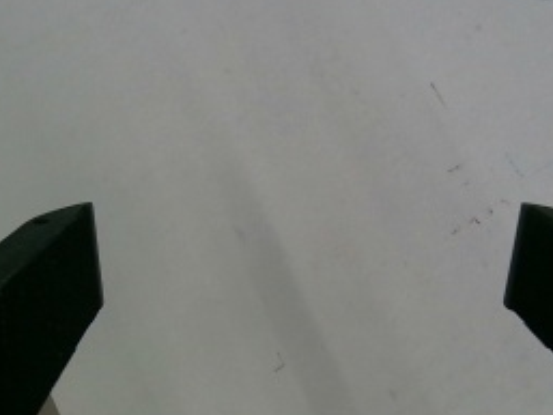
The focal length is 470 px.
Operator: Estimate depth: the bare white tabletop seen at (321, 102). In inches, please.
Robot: roughly 9.5 in
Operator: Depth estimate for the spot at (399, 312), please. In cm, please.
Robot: roughly 22.4 cm
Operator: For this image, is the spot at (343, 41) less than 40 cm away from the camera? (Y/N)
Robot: Y
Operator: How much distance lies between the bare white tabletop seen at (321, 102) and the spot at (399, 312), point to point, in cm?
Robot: roughly 11.1 cm
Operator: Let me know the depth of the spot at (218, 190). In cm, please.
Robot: roughly 23.2 cm
